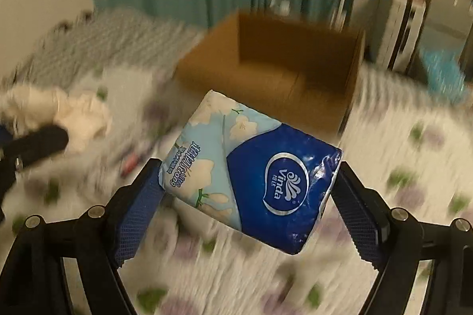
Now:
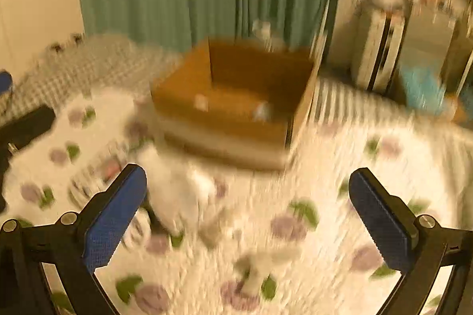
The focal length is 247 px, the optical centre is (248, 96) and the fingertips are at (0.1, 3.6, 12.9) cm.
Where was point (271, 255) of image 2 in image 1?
[317, 260]
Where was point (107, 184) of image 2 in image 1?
[129, 178]
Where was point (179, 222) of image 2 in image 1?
[211, 224]
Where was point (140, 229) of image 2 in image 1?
[165, 234]
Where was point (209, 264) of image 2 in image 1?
[247, 272]
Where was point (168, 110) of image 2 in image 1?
[194, 88]
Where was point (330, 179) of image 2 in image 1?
[377, 170]
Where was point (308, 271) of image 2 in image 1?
[355, 276]
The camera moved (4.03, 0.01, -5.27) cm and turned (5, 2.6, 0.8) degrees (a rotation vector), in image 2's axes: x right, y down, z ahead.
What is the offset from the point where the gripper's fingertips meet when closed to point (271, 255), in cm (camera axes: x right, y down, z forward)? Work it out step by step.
In image 1: (317, 260)
Lens distortion: too large to triangulate
Depth by eye ≈ 25.7 cm
Right of the camera ≈ 2.8 cm
Down from the camera ≈ 19.6 cm
Offset = (right, down, depth) − fingertips = (2.8, 19.6, 25.7) − (0.1, 3.6, 12.9) = (2.7, 16.0, 12.8) cm
Would the fingertips close on that exact spot? no
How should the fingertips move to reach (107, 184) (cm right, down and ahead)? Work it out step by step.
In image 1: (129, 178)
Lens distortion: too large to triangulate
Depth by eye ≈ 27.6 cm
Right of the camera ≈ -18.9 cm
Down from the camera ≈ 11.9 cm
Offset = (right, down, depth) − fingertips = (-18.9, 11.9, 27.6) − (0.1, 3.6, 12.9) = (-19.0, 8.3, 14.7) cm
Would the fingertips close on that exact spot? no
